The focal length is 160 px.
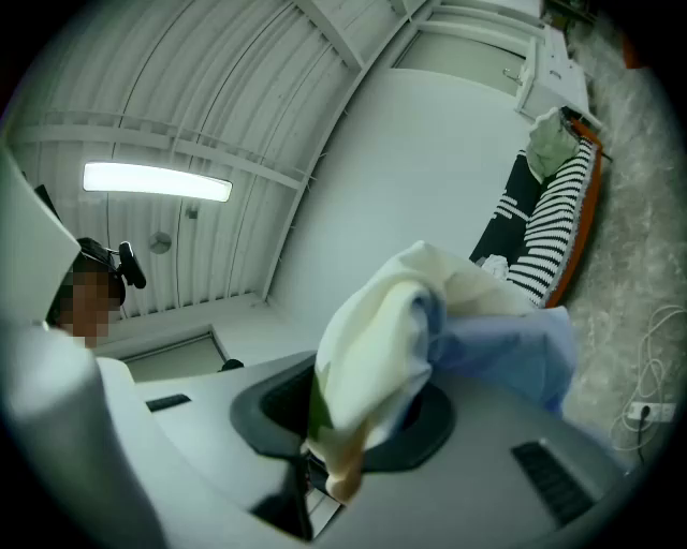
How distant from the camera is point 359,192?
154.3 centimetres

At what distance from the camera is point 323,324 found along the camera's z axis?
1.982 m

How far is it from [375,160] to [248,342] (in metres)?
2.474

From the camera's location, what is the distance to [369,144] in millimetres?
1403

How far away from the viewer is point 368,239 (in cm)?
156.6

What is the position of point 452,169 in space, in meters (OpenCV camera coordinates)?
(0.924, -0.877, 1.110)

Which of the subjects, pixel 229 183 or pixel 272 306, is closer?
pixel 229 183

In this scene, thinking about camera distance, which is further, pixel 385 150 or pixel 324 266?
pixel 324 266

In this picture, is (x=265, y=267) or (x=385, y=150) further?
(x=265, y=267)

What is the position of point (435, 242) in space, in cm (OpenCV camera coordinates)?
(78.0, -25.0, 128.6)

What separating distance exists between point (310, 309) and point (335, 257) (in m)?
0.776

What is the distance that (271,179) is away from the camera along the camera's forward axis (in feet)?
4.619

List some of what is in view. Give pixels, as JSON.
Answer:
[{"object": "cloth", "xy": [385, 321]}]

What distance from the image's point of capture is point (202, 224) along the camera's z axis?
121.3cm

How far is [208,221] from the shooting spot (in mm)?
1253

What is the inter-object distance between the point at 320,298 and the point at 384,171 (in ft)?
5.141

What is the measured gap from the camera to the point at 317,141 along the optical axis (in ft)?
4.873

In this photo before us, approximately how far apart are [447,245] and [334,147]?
5.204 ft
